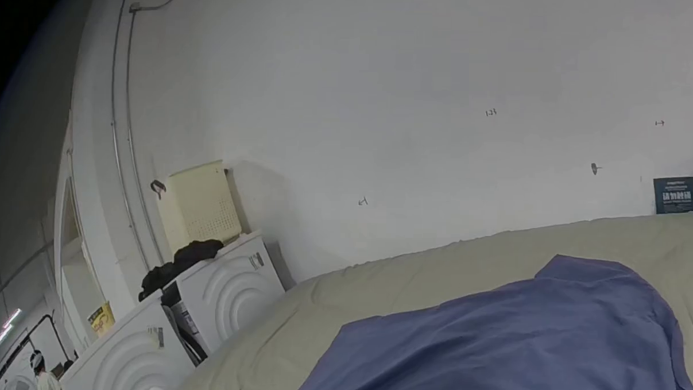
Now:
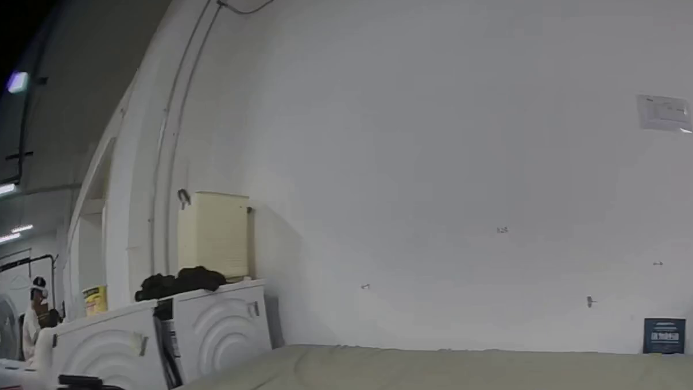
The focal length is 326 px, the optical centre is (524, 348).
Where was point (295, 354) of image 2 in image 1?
[309, 286]
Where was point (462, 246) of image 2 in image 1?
[452, 136]
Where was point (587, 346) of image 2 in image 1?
[599, 213]
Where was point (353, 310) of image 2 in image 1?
[355, 228]
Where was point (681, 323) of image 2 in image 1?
[692, 181]
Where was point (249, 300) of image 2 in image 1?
[250, 254]
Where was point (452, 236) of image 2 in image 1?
[439, 130]
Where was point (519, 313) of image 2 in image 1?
[523, 191]
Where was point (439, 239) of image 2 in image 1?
[426, 135]
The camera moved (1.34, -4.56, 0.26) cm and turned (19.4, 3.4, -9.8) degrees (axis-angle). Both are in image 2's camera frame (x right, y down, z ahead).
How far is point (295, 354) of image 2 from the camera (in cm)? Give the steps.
In image 1: (309, 286)
Lens distortion: too large to triangulate
Depth ≈ 116.7 cm
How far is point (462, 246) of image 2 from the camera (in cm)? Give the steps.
In image 1: (452, 136)
Lens distortion: too large to triangulate
Depth ≈ 127.1 cm
